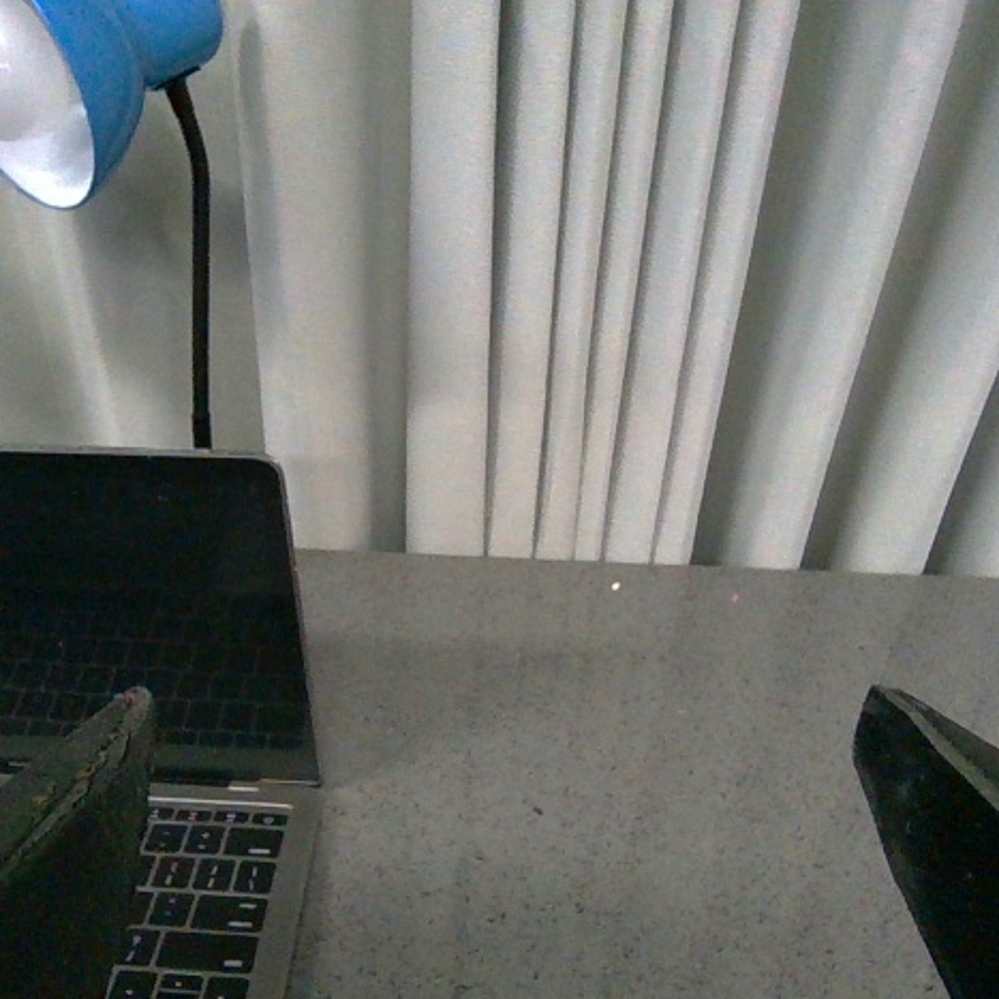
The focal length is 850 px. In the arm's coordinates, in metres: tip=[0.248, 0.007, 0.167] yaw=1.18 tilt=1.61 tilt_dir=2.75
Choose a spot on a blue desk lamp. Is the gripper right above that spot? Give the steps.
Blue desk lamp: at (60, 78)
Spot straight below the gripper: below the image
Error right in the image: about -0.161 m
Error up in the image: about 0.323 m
Image right, in the arm's axes = (cos(yaw), sin(yaw)) = (cos(1.18), sin(1.18)) = (0.381, 0.925)
Image up, in the arm's axes = (-sin(yaw), cos(yaw)) = (-0.925, 0.381)
Move = error right * image right + error up * image up = -0.161 * (0.381, 0.925) + 0.323 * (-0.925, 0.381) = (-0.360, -0.026) m
Goal = tip + move = (0.248, 0.007) + (-0.360, -0.026) = (-0.112, -0.019) m
Length of the move = sqrt((-0.360)^2 + (-0.026)^2) = 0.361 m
Lined up (within 0.02 m)? 0.361 >= 0.02, so no
